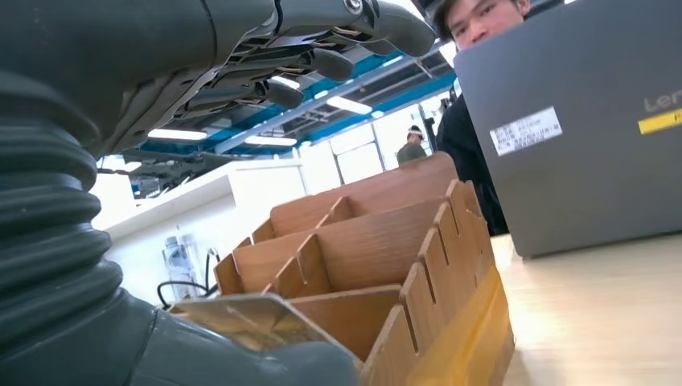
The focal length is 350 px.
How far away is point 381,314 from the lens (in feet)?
0.48

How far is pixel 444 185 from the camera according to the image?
0.23 metres
